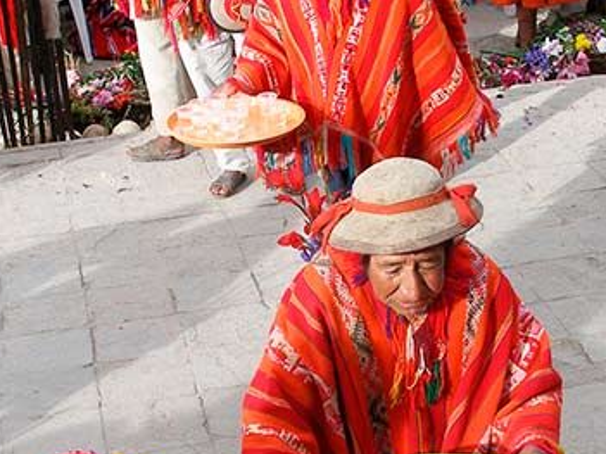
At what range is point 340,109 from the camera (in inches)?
197

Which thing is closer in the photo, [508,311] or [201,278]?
[508,311]

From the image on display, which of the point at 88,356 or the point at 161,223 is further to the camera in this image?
the point at 161,223

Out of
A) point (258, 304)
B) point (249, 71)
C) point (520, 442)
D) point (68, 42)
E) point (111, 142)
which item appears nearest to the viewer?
point (520, 442)

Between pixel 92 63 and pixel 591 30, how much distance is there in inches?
135

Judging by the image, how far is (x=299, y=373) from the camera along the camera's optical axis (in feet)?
11.2

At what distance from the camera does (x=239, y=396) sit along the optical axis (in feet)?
18.2

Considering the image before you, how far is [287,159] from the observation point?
5.07 meters

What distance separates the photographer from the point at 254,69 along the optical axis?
5015mm

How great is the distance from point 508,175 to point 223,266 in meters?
1.64

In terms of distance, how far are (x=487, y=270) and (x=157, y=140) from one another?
471 centimetres

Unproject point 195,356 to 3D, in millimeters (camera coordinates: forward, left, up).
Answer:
(5841, 430, -520)

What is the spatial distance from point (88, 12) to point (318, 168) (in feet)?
18.6

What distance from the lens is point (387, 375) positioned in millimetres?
3475

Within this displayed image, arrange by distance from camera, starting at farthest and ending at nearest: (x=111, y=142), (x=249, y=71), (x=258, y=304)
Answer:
(x=111, y=142) > (x=258, y=304) > (x=249, y=71)

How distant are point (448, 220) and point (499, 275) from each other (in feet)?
1.00

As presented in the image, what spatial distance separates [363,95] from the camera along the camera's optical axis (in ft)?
16.4

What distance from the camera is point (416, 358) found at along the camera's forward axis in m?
3.40

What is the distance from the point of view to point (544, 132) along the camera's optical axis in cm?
784

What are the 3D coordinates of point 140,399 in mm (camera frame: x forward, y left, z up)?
(5559, 621, -660)

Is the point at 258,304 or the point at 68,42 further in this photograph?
the point at 68,42

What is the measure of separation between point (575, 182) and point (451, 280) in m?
3.95

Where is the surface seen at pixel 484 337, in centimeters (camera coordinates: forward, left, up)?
(341, -42, -26)
